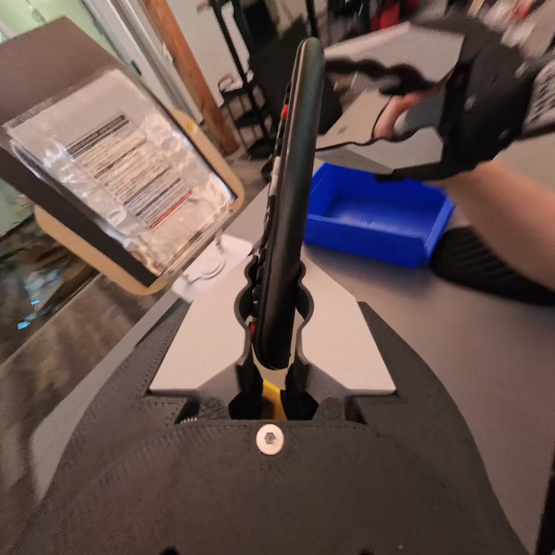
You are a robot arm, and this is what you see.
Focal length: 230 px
(1) How far is the plastic-covered label at [120, 180] from pixel [215, 79] in centimeters?
Solution: roughly 537.0cm
(2) Compare the black remote control at [300, 156] with pixel [12, 291]: which one is closer to the camera?
Solution: the black remote control at [300, 156]
(3) Is the plastic-covered label at [120, 180] located more distant from the camera compared to pixel [126, 327]? True or false?
Solution: false
(4) Work out how far pixel [283, 133] is from the camera's viewpoint. [centimeters]
Solution: roughly 11.8cm
(5) what depth is pixel [215, 79] at
[centimeters]
Solution: roughly 436.4cm
(6) If I'm looking through this camera, how far away is pixel [515, 463] in centimeters?
Solution: roughly 26.2cm
